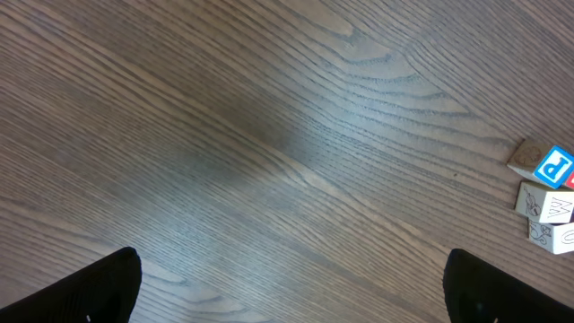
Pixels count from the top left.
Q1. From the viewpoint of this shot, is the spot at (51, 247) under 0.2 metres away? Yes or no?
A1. no

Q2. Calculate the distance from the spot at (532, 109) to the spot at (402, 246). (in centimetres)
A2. ~17.7 centimetres

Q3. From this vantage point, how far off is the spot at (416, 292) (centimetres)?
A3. ~31.0 centimetres

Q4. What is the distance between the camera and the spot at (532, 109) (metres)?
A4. ~0.268 metres

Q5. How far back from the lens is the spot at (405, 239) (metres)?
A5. ~0.293 metres

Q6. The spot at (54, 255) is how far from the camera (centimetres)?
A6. ~27.6 centimetres

